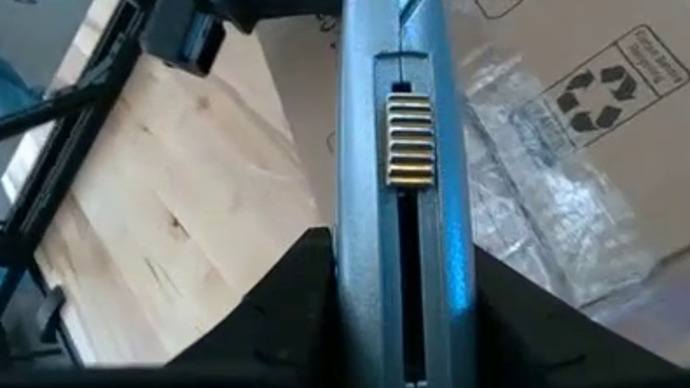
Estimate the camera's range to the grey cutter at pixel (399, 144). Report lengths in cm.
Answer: 8.0 centimeters
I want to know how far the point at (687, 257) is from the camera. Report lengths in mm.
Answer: 169 millimeters
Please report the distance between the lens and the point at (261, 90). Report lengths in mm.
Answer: 499 millimeters
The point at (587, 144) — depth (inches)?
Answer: 7.6 inches
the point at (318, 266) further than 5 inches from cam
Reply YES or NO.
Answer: NO
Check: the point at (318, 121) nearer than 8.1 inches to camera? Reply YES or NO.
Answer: NO
